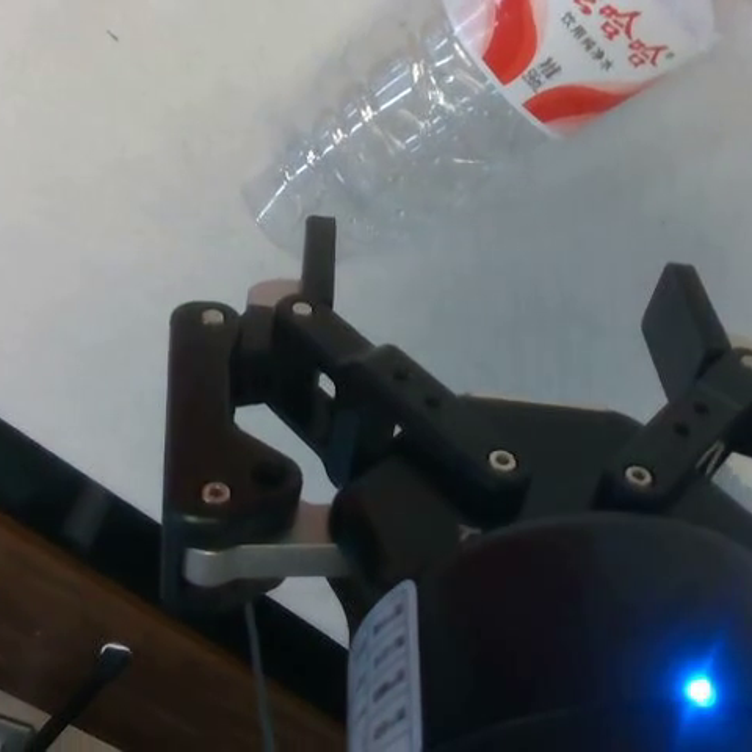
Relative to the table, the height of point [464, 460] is 8.5 inches.
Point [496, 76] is 2.2 inches above the table.
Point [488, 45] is 2.1 inches above the table.
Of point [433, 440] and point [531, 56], point [531, 56] is lower.
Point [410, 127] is 2.0 inches above the table.
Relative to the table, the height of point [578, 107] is 2.1 inches.
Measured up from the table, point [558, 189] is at 0.0 inches.
